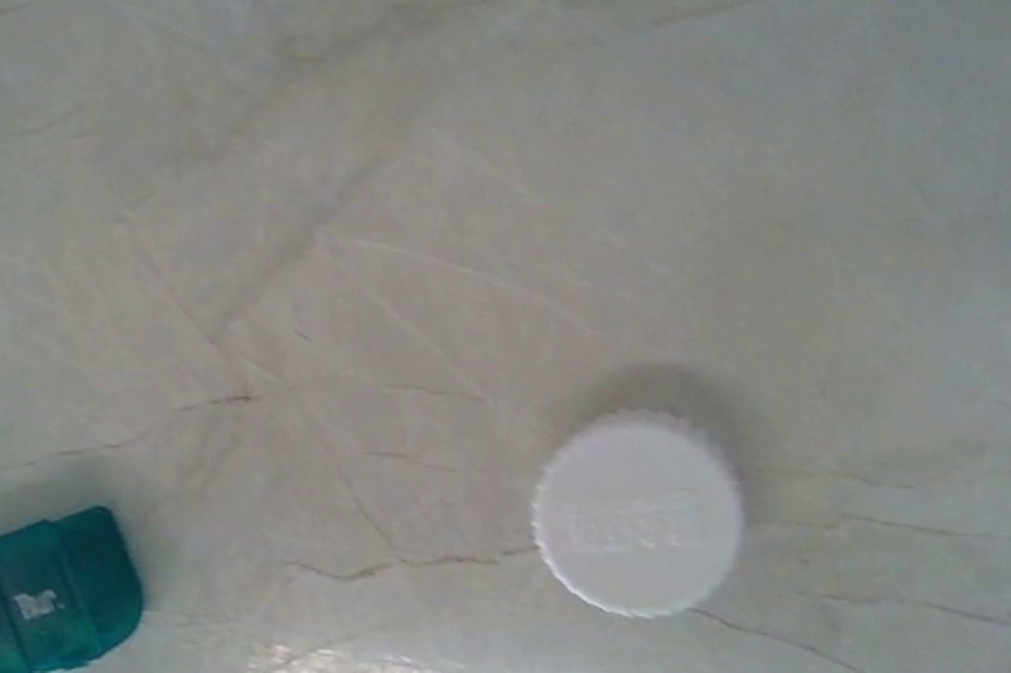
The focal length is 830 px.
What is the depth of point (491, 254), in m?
0.18
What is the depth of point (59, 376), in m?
0.23
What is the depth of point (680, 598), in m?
0.17
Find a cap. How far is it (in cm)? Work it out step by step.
Location: (640, 514)
Endpoints: (567, 443), (714, 590)
Span in the image = √((714 − 567)² + (590 − 443)²) = 208 px
Actual span ≈ 4.1 cm
Distance = focal length × actual span / span in the image = 830 × 4.1 / 208 = 16.4 cm
